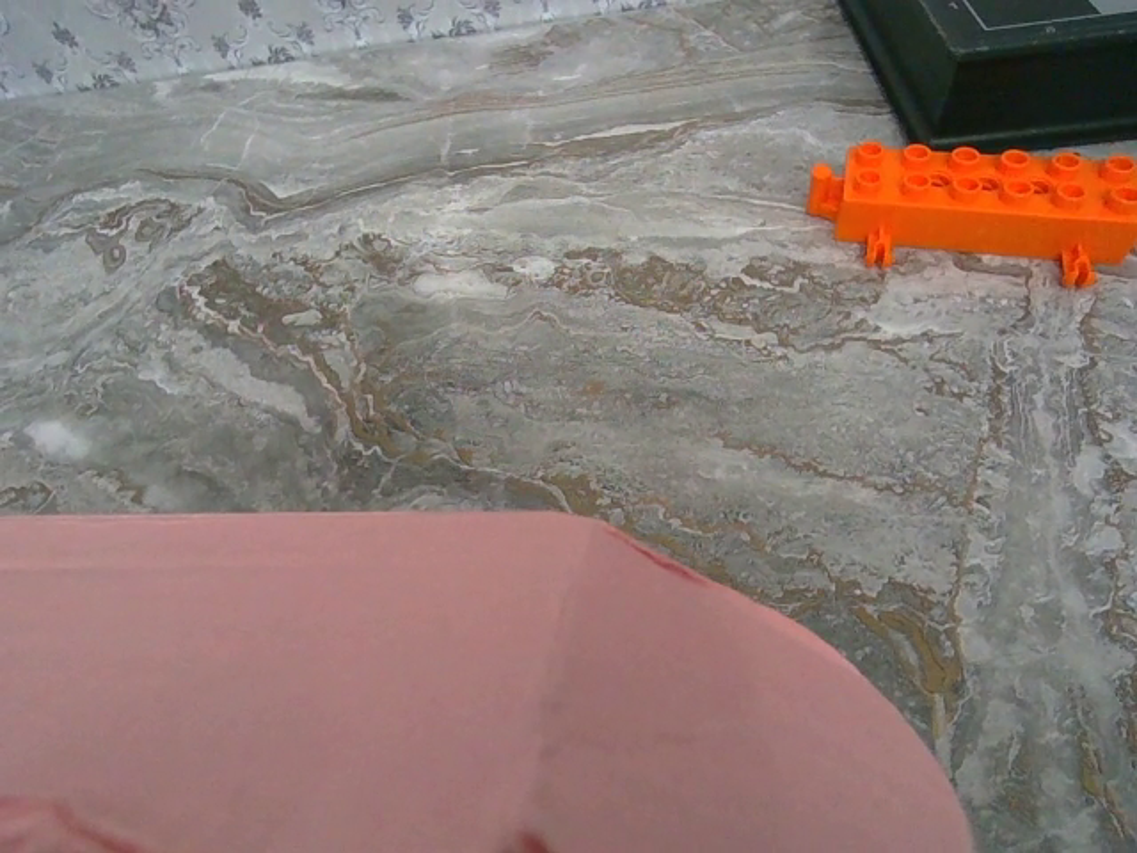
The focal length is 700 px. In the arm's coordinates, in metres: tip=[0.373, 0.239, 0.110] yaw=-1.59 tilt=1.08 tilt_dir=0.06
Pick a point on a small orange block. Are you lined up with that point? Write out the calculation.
Small orange block: pixel (1063, 208)
Where the gripper would land if it went straight down: (637, 795)
Gap right in the image ≈ 0.157 m
Gap up in the image ≈ 0.166 m
Image right, in the arm's axes = (cos(yaw), sin(yaw)) = (cos(-1.59), sin(-1.59)) = (-0.019, -1.000)
Image up, in the arm's axes = (-sin(yaw), cos(yaw)) = (1.000, -0.019)
Move = gap right * image right + gap up * image up = 0.157 * (-0.019, -1.000) + 0.166 * (1.000, -0.019) = (0.163, -0.160) m
New position = tip + move = (0.373, 0.239) + (0.163, -0.160) = (0.536, 0.079) m
Distance to move = sqrt(0.163^2 + (-0.160)^2) = 0.228 m
Lined up (within 0.02 m)? 0.228 >= 0.02, so no
